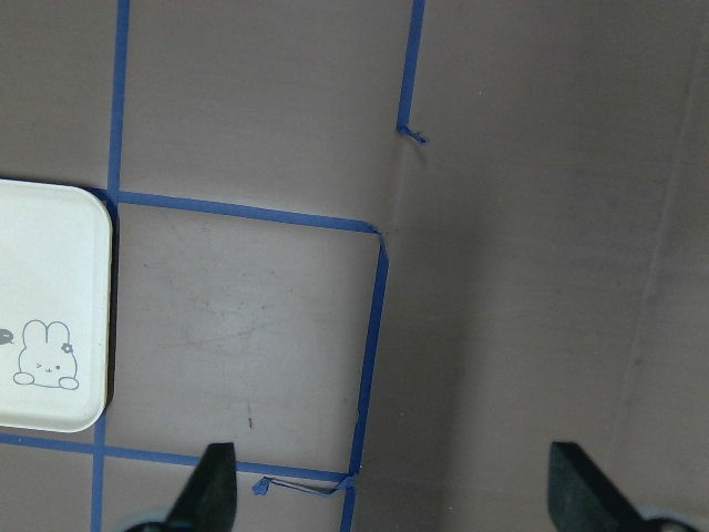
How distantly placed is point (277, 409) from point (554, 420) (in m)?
0.258

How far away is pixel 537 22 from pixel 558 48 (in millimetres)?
27

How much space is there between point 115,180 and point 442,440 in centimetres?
37.5

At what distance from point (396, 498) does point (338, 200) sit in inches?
11.34

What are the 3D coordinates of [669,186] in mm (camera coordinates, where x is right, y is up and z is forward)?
(271, 71, 446)

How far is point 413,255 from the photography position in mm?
454

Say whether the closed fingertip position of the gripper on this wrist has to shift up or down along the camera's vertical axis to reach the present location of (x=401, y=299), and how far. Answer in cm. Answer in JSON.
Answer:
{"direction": "up", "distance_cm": 2.9}

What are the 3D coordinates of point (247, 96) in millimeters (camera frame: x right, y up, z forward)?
(-92, 144, 431)

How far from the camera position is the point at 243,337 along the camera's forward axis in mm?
465

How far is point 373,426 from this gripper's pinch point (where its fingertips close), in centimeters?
33.2

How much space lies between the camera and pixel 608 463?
0.488 meters

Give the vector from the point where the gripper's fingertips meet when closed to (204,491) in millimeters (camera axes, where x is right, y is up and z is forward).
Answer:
(-48, 6, -42)

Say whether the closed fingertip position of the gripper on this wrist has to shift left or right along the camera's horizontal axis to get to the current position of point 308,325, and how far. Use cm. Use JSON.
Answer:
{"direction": "left", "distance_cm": 5.6}

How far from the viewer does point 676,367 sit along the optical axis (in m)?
0.473

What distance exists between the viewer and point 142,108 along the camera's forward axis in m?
0.432

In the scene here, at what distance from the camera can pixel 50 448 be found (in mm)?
481

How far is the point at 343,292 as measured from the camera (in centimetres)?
45.9

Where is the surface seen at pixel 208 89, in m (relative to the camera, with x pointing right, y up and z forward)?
(-0.124, 0.150, 0.430)

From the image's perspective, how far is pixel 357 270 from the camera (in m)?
0.456

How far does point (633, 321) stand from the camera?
465 mm

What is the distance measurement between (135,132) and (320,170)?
0.523ft

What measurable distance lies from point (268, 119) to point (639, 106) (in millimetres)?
314
